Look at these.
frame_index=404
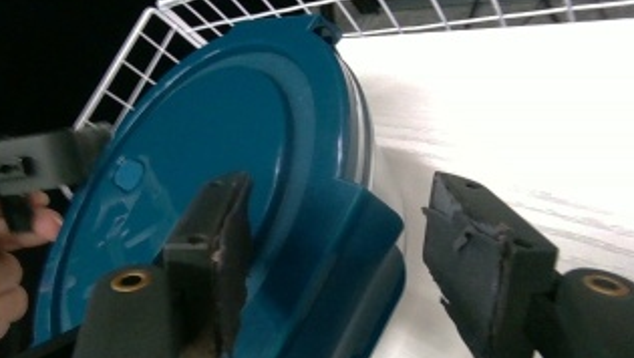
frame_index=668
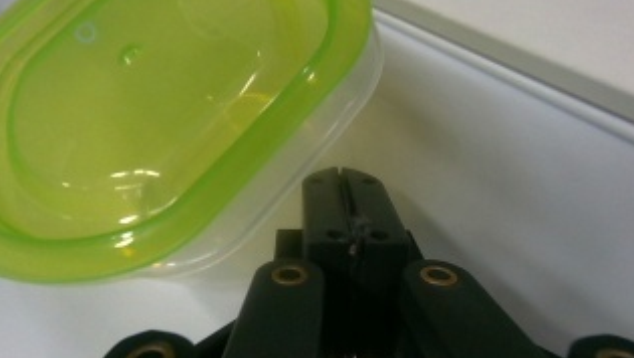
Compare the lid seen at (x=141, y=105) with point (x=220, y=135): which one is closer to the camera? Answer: Pretty sure it's point (x=220, y=135).
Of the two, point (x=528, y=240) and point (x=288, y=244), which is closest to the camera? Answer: It's point (x=288, y=244).
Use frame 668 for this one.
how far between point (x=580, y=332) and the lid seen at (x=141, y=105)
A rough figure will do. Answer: Just about 0.15 meters.
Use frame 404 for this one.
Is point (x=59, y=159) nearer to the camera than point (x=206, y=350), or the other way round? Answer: Point (x=206, y=350) is closest.
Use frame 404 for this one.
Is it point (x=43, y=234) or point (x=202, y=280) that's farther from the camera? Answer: Point (x=43, y=234), it's more distant.
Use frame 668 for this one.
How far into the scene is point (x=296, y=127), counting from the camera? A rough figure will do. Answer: Roughly 0.12 meters.
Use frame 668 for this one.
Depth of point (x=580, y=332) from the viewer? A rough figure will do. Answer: I'd estimate 0.10 meters.
